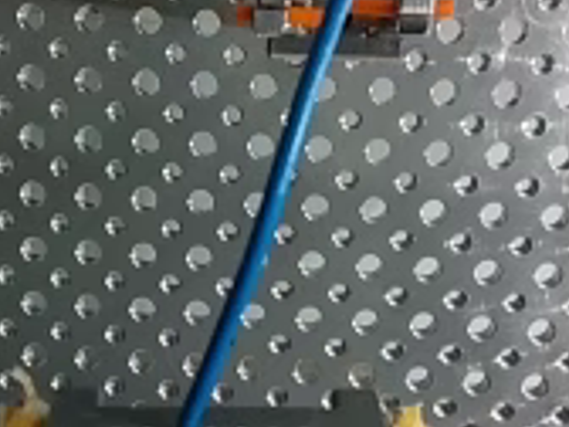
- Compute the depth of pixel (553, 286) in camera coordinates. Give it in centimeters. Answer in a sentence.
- From the viewpoint of this photo, pixel (553, 286) is 35.9 centimeters away.
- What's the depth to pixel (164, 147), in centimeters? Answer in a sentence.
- Looking through the camera, pixel (164, 147) is about 35.3 centimeters away.
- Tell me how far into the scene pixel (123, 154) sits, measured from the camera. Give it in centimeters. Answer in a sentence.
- The estimated depth of pixel (123, 154) from the camera is 35.3 centimeters.
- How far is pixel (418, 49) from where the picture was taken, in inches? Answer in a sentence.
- The depth of pixel (418, 49) is 13.6 inches.
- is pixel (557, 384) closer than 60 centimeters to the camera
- Yes.
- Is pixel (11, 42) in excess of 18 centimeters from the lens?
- Yes.
